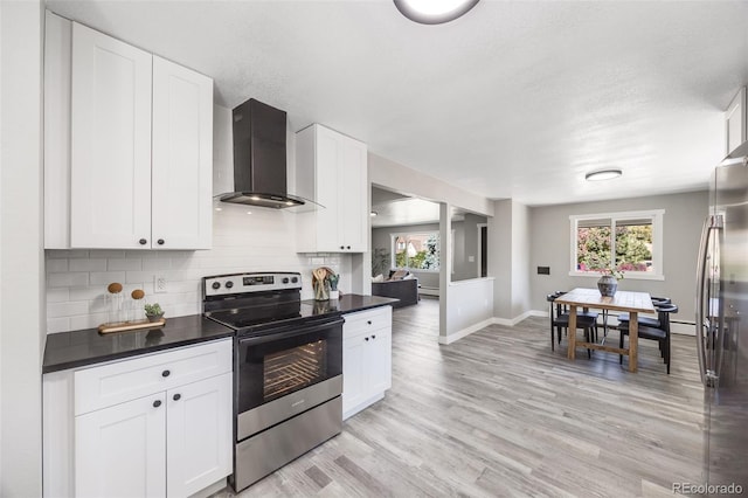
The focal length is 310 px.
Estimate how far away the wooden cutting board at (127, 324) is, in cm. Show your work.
Edge pixels: (97, 330), (165, 321)
True size ≈ 39.9 cm
Apparent size = √((165 - 97)² + (330 - 321)²) = 69 px
Depth = focal length · true size / apparent size = 310 · 39.9 / 69 = 179.3 cm
